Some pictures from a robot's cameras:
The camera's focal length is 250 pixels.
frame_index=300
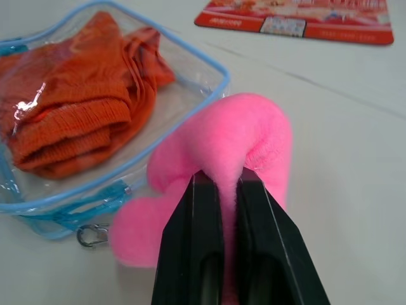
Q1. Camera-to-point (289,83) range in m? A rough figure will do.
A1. 0.27 m.

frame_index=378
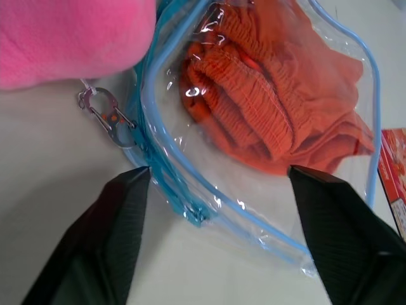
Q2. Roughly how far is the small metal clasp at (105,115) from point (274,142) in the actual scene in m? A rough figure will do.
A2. 0.10 m.

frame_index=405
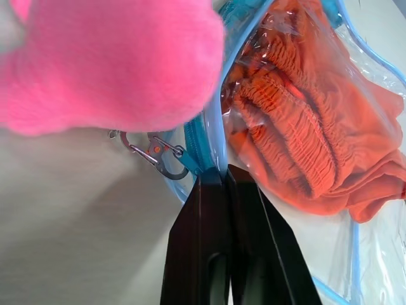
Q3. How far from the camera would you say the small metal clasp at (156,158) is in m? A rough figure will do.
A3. 0.12 m.

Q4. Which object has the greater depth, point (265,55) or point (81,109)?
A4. Point (265,55).

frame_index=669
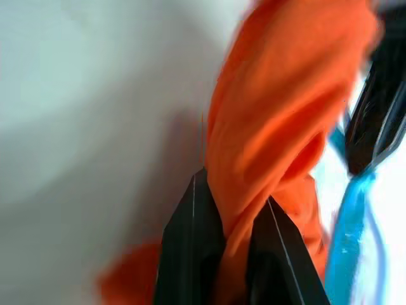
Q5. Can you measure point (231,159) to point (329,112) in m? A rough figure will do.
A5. 0.03 m.

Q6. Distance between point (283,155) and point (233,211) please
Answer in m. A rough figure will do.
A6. 0.02 m.

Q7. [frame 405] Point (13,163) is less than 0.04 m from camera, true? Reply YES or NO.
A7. NO.

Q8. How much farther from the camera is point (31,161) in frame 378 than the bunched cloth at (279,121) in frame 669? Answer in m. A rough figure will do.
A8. 0.05 m.

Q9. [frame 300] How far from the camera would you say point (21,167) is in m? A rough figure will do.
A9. 0.18 m.

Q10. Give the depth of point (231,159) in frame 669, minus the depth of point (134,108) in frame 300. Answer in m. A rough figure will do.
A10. -0.15 m.

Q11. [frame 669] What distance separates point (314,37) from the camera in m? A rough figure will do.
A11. 0.06 m.

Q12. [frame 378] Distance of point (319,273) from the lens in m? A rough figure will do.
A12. 0.08 m.

